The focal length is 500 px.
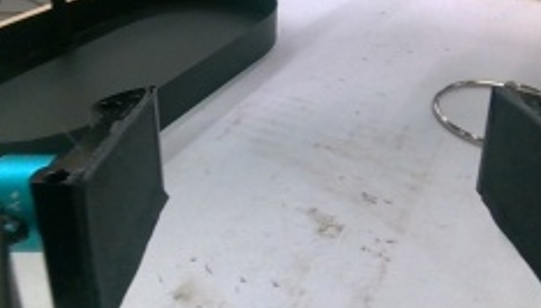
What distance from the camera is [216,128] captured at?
314 millimetres

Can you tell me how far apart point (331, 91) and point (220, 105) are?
0.079m

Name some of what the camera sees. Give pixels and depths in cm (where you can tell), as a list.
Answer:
- tray (75, 59): 38.6 cm
- key ring (468, 110)

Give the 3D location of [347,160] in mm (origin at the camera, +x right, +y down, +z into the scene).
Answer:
(45, 4, 290)

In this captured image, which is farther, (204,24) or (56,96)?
(204,24)

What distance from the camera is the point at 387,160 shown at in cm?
29.1

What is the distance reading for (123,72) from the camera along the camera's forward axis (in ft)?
1.213

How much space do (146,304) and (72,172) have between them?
14.9 cm

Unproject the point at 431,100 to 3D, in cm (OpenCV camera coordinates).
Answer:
(11.1, -3.7, 34.5)

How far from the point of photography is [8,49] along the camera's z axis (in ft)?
1.198

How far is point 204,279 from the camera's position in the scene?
0.731 ft

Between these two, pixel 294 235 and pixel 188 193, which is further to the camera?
pixel 188 193

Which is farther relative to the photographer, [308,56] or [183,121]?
[308,56]

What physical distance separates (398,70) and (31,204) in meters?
0.335

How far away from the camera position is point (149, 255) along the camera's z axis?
233mm

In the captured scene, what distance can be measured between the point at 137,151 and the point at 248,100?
0.248 metres

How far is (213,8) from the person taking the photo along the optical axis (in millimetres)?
469

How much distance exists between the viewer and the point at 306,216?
0.835 ft
